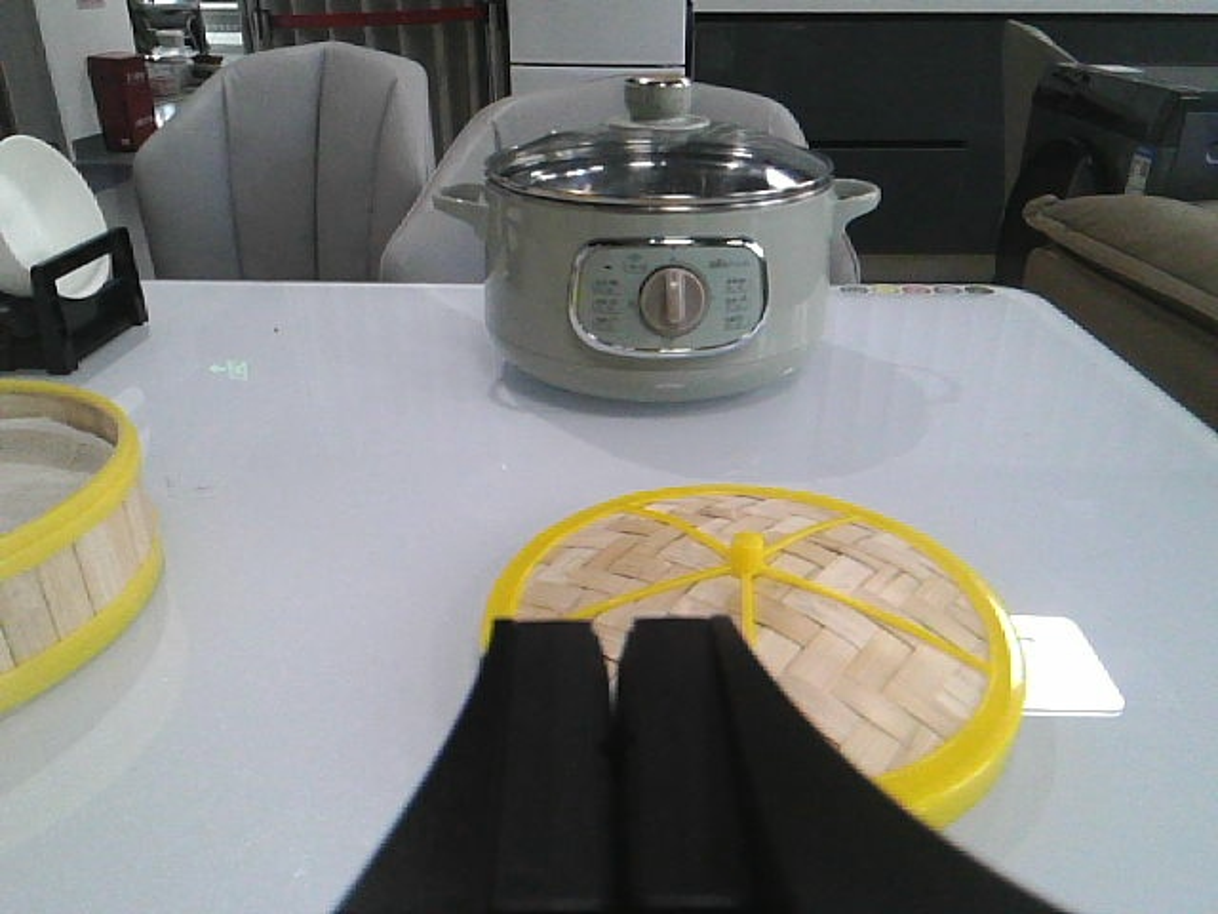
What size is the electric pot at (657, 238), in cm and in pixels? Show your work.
Physical span: about 25.4 cm
Edge pixels: (490, 160), (813, 342)
Apparent span = sqrt((813 - 490)^2 + (342 - 160)^2) = 371 px
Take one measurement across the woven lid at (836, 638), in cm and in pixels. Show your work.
Physical span: about 21.1 cm
Edge pixels: (565, 521), (1019, 717)
Apparent span = sqrt((1019 - 565)^2 + (717 - 521)^2) = 495 px
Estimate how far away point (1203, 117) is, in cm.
160.3
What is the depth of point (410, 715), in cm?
36.5
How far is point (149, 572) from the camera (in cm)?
43.3
